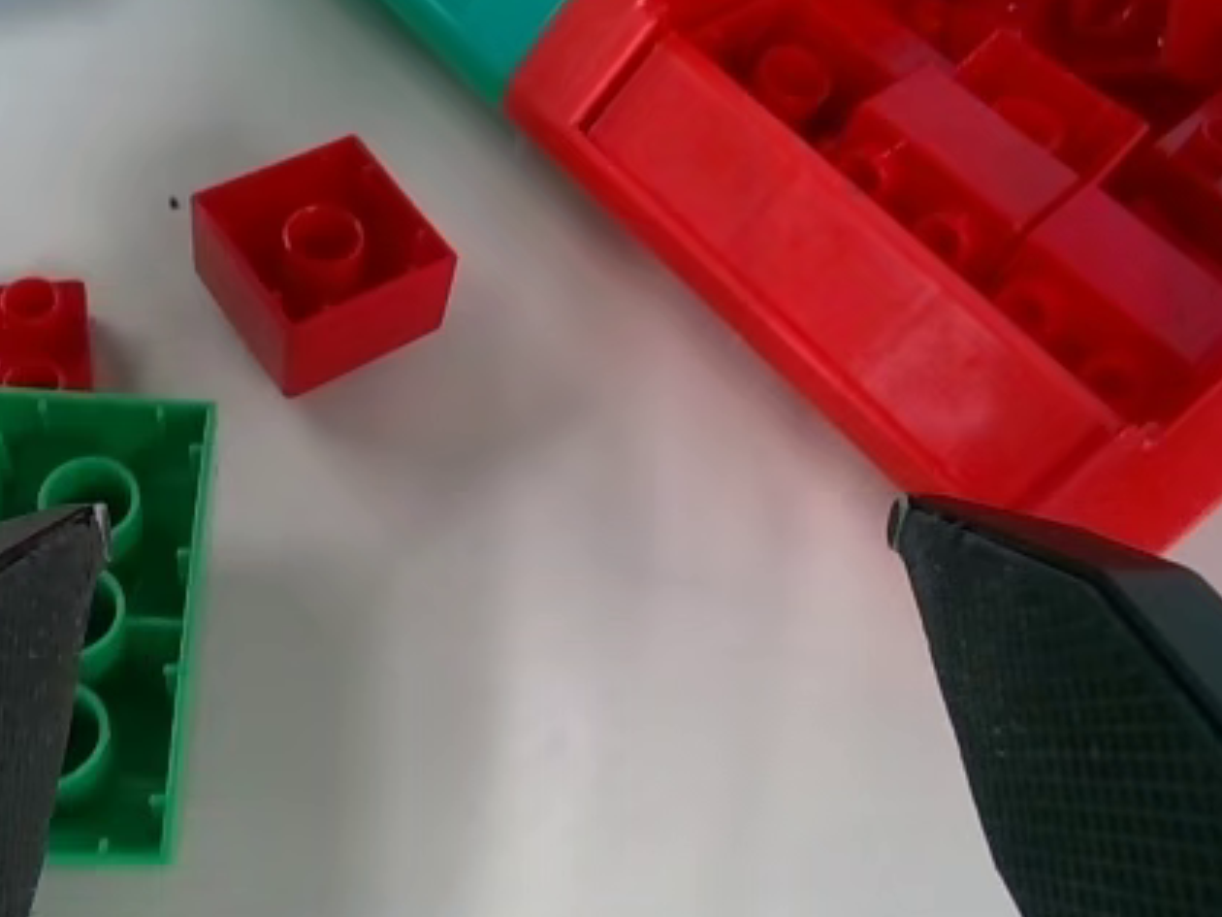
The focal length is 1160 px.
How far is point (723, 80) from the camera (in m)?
0.18
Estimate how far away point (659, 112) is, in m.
0.19
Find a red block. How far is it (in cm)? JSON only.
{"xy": [324, 263], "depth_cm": 17.8}
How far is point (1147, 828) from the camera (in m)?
0.07
